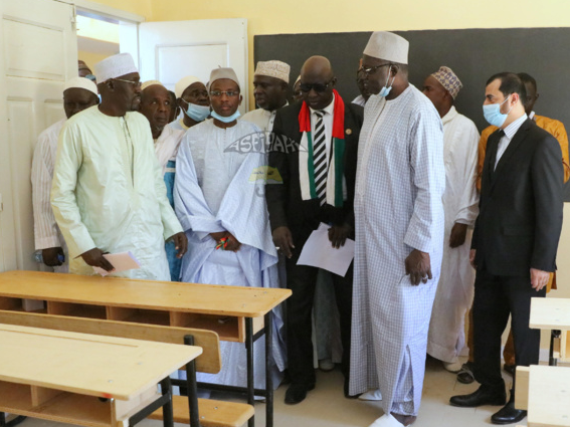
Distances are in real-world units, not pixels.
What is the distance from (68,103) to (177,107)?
84 cm

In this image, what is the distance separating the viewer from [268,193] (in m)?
3.51

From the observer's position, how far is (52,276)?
3.20 m

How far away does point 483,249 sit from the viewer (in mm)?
3104

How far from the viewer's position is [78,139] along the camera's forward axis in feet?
10.2

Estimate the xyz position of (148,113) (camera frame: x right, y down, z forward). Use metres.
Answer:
(-0.84, -0.62, 4.01)

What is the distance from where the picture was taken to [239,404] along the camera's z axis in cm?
251

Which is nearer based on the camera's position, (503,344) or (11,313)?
(11,313)

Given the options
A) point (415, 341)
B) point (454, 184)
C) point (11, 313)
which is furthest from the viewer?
point (454, 184)

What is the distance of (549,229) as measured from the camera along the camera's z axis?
9.29 feet

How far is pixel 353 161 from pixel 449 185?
2.50 ft

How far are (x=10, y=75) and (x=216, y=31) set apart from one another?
1601mm

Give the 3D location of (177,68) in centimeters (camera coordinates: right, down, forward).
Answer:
(-78, -106, 470)

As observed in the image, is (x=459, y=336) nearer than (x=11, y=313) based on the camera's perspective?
No

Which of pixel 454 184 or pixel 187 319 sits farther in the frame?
pixel 454 184

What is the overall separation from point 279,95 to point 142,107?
2.91ft

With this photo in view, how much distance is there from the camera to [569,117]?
3944mm

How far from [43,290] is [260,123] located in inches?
60.2

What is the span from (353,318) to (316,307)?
61 centimetres

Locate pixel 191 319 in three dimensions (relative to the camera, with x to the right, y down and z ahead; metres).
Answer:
(-0.40, 0.46, 2.73)

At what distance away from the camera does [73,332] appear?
2331mm

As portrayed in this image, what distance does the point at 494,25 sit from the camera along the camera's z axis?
4.06m

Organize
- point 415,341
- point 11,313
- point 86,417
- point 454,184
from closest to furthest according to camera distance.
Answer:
point 86,417 < point 11,313 < point 415,341 < point 454,184
